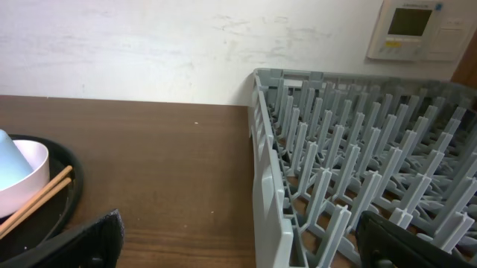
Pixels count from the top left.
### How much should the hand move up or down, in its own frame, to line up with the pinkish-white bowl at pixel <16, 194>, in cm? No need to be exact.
The TCP, moving up or down in the gripper's frame to center on the pinkish-white bowl at pixel <16, 194>, needs to go 11 cm down.

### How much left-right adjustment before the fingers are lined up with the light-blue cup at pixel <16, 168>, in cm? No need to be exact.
Roughly 27 cm to the left for the light-blue cup at pixel <16, 168>.

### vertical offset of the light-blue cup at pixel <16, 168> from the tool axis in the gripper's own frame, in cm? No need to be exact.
In the end effector's frame, the vertical correction needed to align with the light-blue cup at pixel <16, 168> is 9 cm down.

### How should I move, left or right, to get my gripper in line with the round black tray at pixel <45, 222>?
Left, judging by the image.

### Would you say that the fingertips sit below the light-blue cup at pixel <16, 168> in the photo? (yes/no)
Yes.

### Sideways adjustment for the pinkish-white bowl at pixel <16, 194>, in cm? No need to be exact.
Roughly 25 cm to the left for the pinkish-white bowl at pixel <16, 194>.

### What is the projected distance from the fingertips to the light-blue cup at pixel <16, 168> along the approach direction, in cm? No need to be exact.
17 cm from the fingertips.

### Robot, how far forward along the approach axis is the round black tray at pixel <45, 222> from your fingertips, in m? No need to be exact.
0.14 m.

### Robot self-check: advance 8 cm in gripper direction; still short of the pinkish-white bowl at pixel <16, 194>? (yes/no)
Yes

